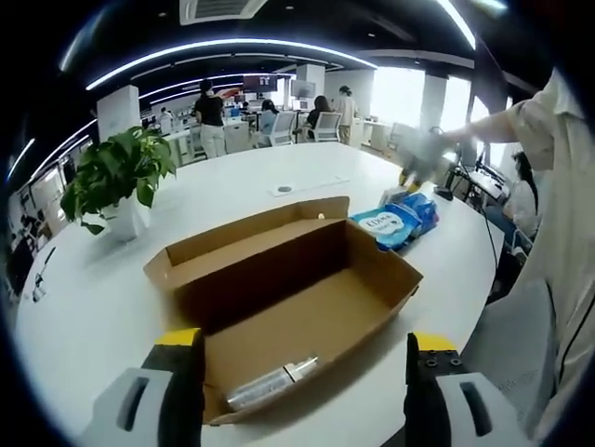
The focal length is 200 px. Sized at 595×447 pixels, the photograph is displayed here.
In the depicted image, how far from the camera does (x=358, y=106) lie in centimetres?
431.3

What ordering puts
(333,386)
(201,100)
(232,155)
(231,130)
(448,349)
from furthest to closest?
(231,130), (201,100), (232,155), (333,386), (448,349)

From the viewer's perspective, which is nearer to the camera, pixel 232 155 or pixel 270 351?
pixel 270 351

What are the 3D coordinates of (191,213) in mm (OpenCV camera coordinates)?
(-324, -83, 474)

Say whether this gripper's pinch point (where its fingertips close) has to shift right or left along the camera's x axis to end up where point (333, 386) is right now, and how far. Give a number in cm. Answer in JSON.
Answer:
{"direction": "right", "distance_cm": 3.5}

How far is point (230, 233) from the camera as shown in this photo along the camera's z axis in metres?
0.36

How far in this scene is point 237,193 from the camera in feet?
1.85

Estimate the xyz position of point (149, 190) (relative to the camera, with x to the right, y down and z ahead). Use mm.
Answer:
(-352, -118, 320)

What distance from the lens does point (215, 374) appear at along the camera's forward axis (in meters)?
0.19

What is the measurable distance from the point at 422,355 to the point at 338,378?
0.577 feet

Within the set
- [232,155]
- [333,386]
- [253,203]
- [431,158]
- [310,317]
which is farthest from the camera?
[232,155]

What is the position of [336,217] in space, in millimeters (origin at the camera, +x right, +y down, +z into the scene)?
(51, -45, 337)

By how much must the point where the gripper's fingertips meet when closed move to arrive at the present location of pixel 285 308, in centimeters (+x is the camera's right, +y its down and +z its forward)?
(-2.9, 4.6, 15.4)

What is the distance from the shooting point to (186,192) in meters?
0.58

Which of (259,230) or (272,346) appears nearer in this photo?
(272,346)

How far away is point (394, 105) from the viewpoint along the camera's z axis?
357.3 centimetres

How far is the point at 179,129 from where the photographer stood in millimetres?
3569

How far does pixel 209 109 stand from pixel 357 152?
216.6cm

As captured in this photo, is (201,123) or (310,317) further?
(201,123)

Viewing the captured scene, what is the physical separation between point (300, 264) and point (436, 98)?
4910 mm

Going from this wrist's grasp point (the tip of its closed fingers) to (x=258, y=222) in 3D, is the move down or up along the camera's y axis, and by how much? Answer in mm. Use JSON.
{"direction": "up", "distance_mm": 94}

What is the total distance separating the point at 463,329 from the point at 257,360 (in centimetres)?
34.2

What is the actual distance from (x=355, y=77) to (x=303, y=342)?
625.0 centimetres

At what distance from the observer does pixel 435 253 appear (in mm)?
390

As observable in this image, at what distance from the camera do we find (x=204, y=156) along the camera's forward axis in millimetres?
2445

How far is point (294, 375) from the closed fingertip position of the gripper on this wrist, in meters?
0.11

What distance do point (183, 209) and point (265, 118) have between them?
2465 millimetres
